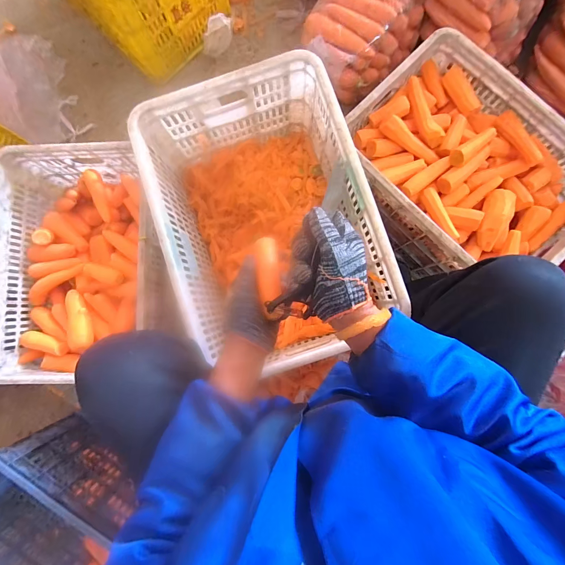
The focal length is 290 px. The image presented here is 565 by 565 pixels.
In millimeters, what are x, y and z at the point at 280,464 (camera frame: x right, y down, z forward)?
(-1, 156, 246)

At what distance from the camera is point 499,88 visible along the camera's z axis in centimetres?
64.3

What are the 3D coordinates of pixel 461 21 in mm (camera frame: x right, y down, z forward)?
(438, -639, 705)

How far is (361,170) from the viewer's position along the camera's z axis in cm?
57.2

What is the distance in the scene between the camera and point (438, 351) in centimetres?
32.3

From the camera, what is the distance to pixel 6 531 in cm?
82.4

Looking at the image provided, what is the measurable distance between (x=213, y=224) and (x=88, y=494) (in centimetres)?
74.2

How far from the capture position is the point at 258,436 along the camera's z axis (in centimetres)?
29.9

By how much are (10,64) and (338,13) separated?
3.572 ft

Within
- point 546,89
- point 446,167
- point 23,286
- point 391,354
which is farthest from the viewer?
point 546,89

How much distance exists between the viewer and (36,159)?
2.312 feet

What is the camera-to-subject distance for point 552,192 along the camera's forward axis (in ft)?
2.19

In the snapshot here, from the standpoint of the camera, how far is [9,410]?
910 millimetres

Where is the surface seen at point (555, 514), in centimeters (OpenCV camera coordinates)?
(17.0, 14.5, 17.9)

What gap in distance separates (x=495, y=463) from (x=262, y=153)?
0.83 metres

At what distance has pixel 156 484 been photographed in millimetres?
318

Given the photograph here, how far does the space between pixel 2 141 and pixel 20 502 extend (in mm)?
1062

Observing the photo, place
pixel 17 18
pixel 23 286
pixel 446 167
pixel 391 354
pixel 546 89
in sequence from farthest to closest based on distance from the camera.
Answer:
pixel 17 18 > pixel 546 89 > pixel 23 286 > pixel 446 167 > pixel 391 354

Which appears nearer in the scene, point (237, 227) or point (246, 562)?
point (246, 562)

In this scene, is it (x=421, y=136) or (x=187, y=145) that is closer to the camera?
(x=421, y=136)

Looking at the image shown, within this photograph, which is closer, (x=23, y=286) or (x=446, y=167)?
(x=446, y=167)

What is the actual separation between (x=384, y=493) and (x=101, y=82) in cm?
135.7

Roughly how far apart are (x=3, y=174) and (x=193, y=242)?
0.46 metres
